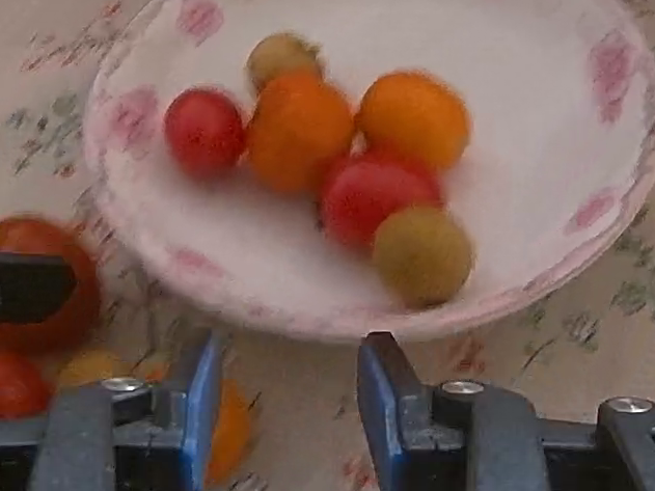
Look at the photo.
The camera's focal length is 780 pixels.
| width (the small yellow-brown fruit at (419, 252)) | 26 millimeters |
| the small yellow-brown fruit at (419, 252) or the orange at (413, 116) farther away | The orange |
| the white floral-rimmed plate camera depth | 280 millimeters |
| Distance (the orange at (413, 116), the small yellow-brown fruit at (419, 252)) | 50 millimeters |
